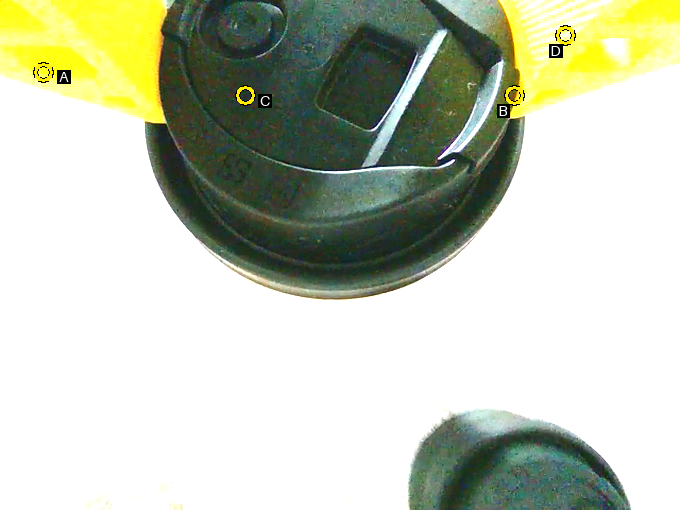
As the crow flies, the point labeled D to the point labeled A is three inches.
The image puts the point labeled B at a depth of three inches.
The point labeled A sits three inches from the camera.
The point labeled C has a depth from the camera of three inches.
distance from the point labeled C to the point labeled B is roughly two inches
